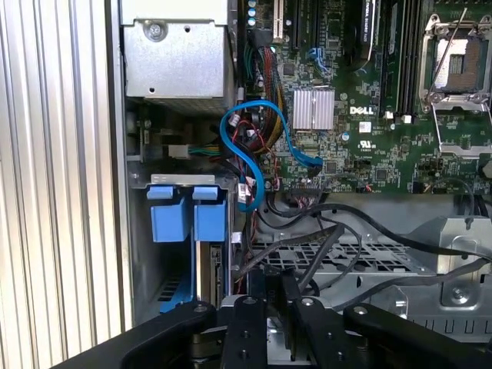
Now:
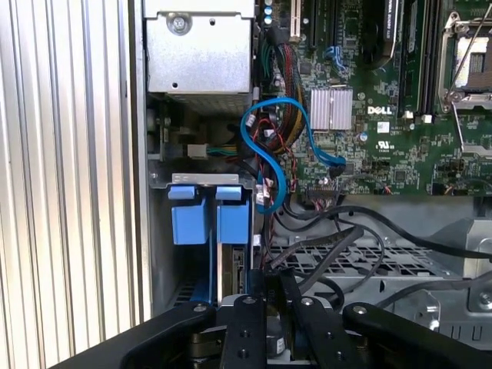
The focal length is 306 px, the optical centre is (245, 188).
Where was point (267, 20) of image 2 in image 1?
[250, 22]
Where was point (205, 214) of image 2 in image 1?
[183, 213]
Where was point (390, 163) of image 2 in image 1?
[372, 162]
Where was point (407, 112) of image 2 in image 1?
[388, 113]
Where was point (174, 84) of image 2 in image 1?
[151, 89]
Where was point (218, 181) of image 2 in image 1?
[196, 181]
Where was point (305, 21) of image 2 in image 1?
[288, 22]
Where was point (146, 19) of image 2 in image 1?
[123, 26]
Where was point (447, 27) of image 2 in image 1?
[427, 29]
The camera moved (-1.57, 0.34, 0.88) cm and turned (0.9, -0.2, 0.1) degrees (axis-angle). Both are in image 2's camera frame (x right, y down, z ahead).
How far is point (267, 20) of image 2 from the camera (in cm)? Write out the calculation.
In image 1: (250, 22)
Lens distortion: small
With the camera's turn undone = (250, 22) rotated by (-0.9, 0.2, -0.1) degrees = (251, 28)
Parallax in x = 251 - 267 = -16 px
Pixels from centre = 251 - 245 = 6 px
Depth = (focal length * move right - pixels from centre * move ahead) / parallax = (306 * (-1.57) - 6 * 0.88) / (-16) = (-480.42 - 5.28) / (-16) = -485.7 / (-16) = 30.4 cm
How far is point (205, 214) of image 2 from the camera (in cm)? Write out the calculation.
In image 1: (183, 213)
Lens distortion: small
With the camera's turn undone = (183, 213) rotated by (-0.9, 0.2, -0.1) degrees = (184, 218)
Parallax in x = 184 - 205 = -21 px
Pixels from centre = 184 - 245 = -61 px
Depth = (focal length * move right - pixels from centre * move ahead) / parallax = (306 * (-1.57) - (-61) * 0.88) / (-21) = (-480.42 - (-53.68)) / (-21) = -426.74 / (-21) = 20.3 cm
